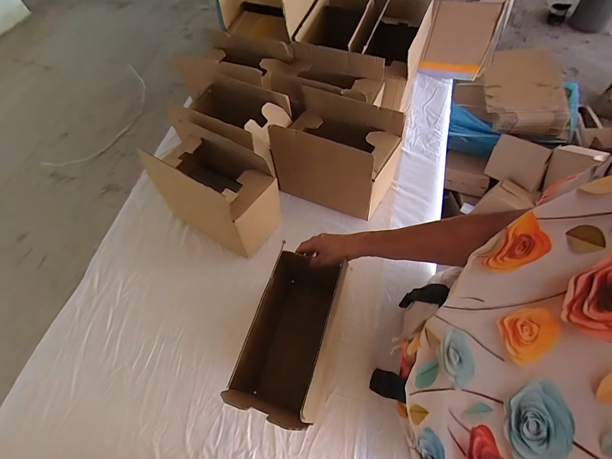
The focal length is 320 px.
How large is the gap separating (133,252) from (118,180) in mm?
1284

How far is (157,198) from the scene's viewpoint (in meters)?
0.824

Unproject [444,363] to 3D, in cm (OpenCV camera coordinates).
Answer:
(12.0, 11.7, 27.7)

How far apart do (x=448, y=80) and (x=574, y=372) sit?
1078 mm

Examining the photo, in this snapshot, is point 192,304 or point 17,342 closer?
point 192,304

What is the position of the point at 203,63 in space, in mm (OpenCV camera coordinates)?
(-244, -398, 761)

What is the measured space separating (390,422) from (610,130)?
4.570 feet

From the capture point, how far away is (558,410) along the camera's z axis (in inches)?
6.93

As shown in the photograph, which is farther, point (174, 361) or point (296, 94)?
point (296, 94)

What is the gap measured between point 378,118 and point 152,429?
0.737 meters

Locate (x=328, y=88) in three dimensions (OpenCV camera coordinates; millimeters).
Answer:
(47, -292, 660)

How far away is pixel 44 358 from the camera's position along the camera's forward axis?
2.106 ft

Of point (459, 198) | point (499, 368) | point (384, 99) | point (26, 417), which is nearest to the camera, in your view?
point (499, 368)

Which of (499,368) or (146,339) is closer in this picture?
(499,368)

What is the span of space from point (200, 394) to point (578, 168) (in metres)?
1.357

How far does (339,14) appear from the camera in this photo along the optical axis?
35.34 inches

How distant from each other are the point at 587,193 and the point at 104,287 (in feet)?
2.685

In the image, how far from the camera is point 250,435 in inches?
22.54

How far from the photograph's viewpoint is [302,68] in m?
0.838

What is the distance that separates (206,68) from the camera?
0.764m

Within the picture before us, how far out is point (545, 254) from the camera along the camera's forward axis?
24.1cm

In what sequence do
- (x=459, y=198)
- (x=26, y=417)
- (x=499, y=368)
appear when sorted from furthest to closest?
(x=459, y=198) > (x=26, y=417) > (x=499, y=368)

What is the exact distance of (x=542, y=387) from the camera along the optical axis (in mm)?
187
